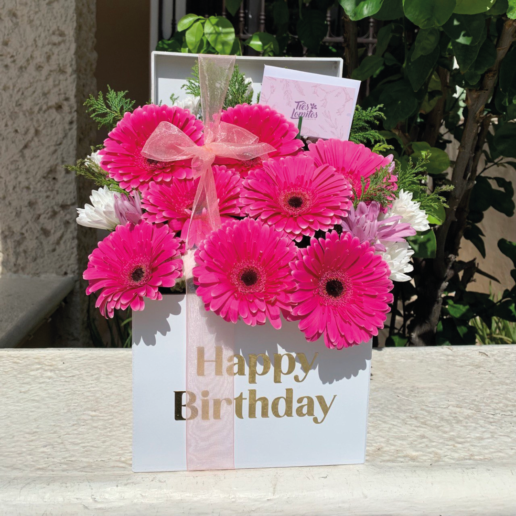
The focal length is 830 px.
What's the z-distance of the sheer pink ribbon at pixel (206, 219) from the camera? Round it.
The camera is 73 centimeters from the sheer pink ribbon at pixel (206, 219).
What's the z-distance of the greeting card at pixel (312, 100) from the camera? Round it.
The camera is 82 centimeters from the greeting card at pixel (312, 100).
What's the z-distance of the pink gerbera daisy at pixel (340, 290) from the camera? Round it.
The camera is 71 centimeters from the pink gerbera daisy at pixel (340, 290).
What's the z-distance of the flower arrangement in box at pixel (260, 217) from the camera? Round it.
The camera is 72 centimeters from the flower arrangement in box at pixel (260, 217).
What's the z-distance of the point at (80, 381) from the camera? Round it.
The camera is 98 centimeters from the point at (80, 381).
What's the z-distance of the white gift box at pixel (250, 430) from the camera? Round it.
The camera is 76 centimeters from the white gift box at pixel (250, 430).
